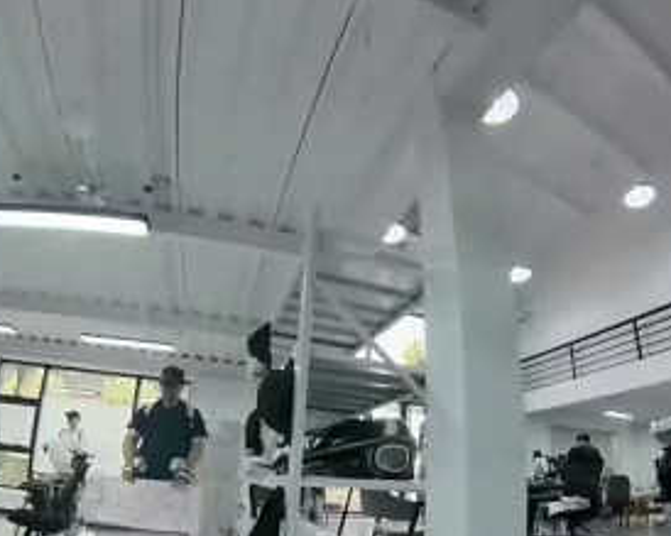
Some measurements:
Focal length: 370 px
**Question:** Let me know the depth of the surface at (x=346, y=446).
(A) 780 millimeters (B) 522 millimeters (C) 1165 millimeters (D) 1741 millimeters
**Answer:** C

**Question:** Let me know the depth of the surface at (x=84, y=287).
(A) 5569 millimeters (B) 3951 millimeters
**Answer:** B

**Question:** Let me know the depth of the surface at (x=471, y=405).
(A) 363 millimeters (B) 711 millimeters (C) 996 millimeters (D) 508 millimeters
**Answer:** C

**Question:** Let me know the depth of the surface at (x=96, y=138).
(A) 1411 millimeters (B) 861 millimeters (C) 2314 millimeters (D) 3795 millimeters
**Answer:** C

